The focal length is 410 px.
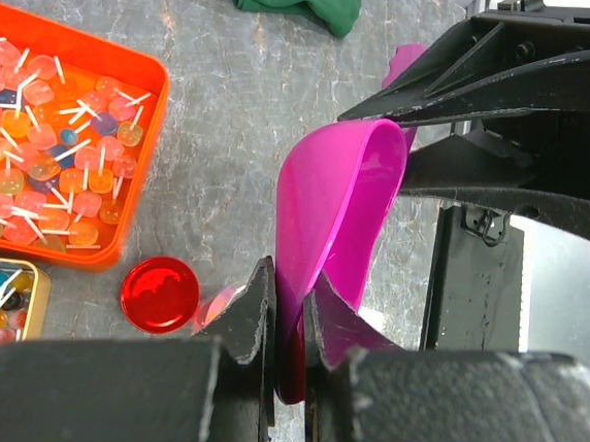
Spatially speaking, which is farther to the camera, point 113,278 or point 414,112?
point 113,278

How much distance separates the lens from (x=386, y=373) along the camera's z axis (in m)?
0.03

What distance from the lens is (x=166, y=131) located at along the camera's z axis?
0.40 m

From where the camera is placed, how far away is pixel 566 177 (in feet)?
0.55

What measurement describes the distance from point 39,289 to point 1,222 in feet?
0.23

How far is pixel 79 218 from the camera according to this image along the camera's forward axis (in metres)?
0.34

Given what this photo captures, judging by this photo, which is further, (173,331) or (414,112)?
(173,331)

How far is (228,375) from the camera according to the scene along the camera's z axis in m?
0.04

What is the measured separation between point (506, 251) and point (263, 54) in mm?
383

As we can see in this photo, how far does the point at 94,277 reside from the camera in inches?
13.37

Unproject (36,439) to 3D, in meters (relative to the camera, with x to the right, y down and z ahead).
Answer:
(-0.019, 0.016, 0.029)

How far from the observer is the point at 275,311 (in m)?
0.09

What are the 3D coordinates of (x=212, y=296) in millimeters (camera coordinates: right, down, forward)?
(-75, 69, 370)

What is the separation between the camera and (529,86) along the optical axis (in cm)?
14.2

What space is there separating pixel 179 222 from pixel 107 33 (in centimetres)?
20.7

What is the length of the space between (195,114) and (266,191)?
0.348 feet

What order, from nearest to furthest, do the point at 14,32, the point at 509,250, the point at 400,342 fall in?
the point at 14,32 < the point at 400,342 < the point at 509,250

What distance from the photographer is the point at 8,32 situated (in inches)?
13.53

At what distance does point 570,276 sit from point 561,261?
0.079ft

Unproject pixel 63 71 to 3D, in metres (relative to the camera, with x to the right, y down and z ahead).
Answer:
(-0.213, -0.138, 0.368)

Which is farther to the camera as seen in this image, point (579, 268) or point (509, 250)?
point (579, 268)

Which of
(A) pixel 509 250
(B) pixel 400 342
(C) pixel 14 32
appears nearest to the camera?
(C) pixel 14 32

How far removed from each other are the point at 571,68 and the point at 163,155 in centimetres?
33.7
